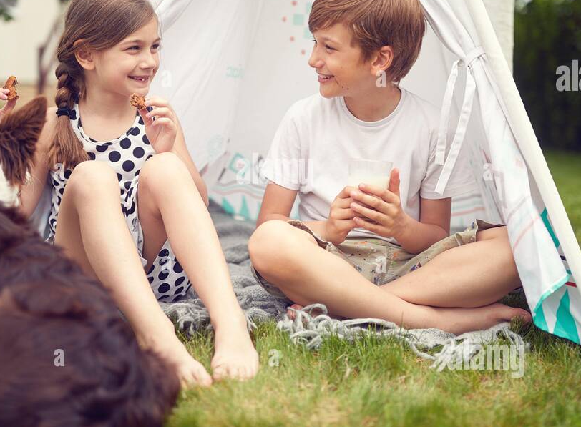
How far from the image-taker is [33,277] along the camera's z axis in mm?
1695

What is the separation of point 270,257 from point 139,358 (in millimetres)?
847

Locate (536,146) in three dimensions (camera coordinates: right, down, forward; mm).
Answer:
(797, -216, 2365)

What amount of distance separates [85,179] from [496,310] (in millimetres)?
1523

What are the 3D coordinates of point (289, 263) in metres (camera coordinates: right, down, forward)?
(0.00, 0.17, 2.44)

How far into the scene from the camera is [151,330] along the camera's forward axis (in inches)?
84.7

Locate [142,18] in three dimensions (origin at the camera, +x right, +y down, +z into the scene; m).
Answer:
(-0.53, -0.70, 2.60)

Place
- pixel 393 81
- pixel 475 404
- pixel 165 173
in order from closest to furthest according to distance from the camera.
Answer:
pixel 475 404, pixel 165 173, pixel 393 81

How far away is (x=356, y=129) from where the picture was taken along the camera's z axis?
112 inches

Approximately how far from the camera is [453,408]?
1926 millimetres

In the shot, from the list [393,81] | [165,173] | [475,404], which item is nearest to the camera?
[475,404]

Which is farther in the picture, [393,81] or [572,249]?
[393,81]

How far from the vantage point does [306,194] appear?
2.93 metres

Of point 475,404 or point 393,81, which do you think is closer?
point 475,404

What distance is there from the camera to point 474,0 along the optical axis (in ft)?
8.04

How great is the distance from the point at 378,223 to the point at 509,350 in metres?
0.59

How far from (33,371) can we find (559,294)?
169 cm

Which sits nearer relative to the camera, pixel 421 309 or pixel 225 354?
pixel 225 354

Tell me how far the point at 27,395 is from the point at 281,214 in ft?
4.91

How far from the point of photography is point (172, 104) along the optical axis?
340 cm

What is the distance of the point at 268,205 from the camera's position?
2.86 m

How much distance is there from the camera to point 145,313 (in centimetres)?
217

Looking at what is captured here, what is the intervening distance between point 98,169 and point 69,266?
538 millimetres
